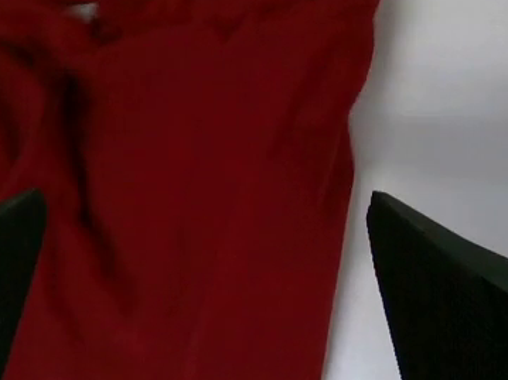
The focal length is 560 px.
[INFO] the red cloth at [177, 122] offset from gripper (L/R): 1.9 centimetres to the left
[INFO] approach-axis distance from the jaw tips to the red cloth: 10.0 centimetres
